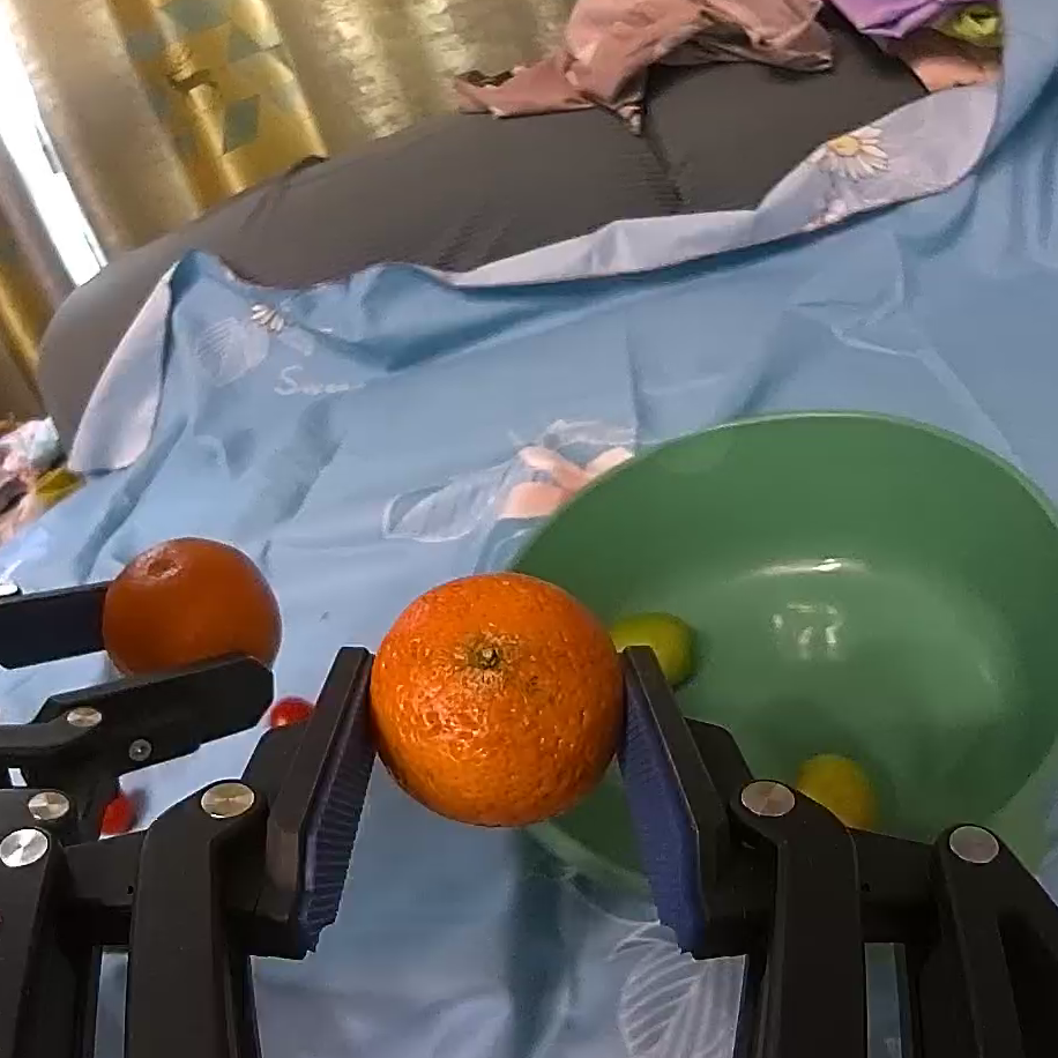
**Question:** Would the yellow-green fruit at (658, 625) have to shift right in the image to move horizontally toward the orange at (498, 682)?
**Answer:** No.

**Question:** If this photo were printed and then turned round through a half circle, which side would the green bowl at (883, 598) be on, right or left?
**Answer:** Left.

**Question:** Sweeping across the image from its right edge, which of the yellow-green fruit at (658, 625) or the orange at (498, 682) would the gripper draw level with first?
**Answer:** The yellow-green fruit.

